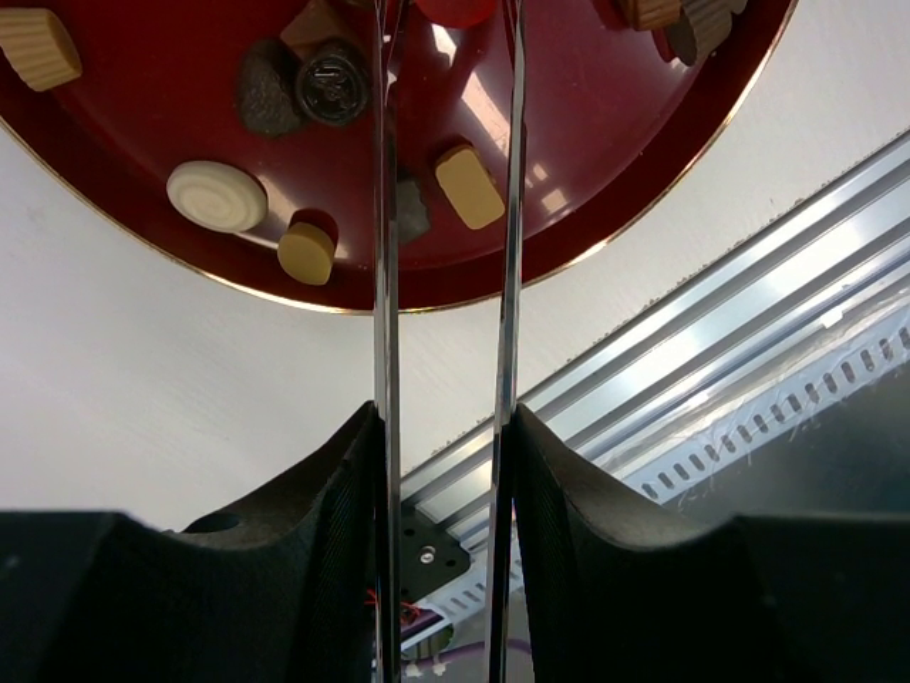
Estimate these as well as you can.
1. How far and in which direction is the white disc from the gripper's fingertips? Give it as x, y, z in mm using camera axes x right, y down, z forward.
(-92, -78, 72)
